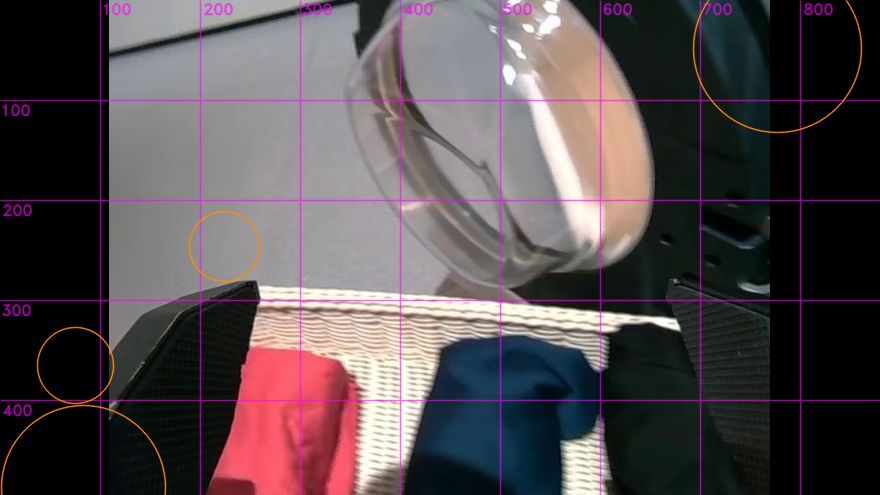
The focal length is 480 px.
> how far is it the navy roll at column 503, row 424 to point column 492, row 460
26 millimetres
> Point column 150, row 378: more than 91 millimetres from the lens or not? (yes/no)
No
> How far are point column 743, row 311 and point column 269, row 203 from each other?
1139 millimetres
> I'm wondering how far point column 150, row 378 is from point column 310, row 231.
1003 millimetres
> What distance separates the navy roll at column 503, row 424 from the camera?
342 millimetres
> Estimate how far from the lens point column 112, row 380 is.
63 millimetres
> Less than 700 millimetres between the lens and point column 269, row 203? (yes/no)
No
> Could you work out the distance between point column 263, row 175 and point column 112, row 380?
1217 millimetres
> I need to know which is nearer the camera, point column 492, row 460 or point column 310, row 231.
Point column 492, row 460
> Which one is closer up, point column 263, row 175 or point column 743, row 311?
Point column 743, row 311
